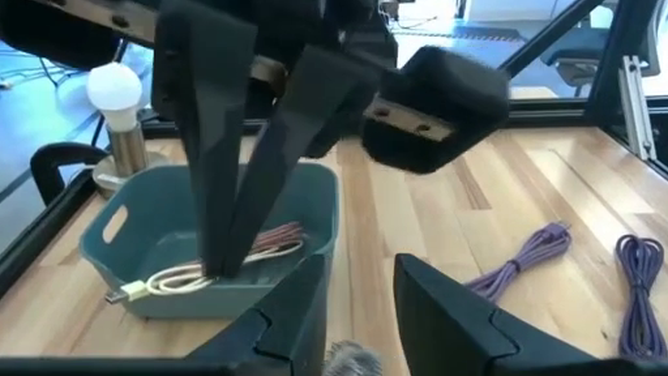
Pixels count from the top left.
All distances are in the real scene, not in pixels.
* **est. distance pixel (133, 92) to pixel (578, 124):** 64.6 cm
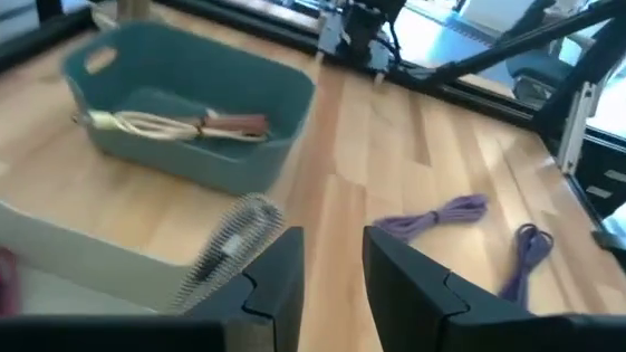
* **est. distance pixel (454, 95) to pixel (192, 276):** 58.3 cm
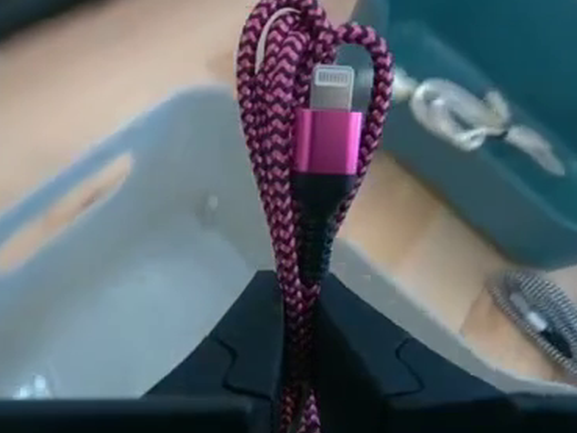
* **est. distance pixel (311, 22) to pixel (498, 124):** 22.3 cm
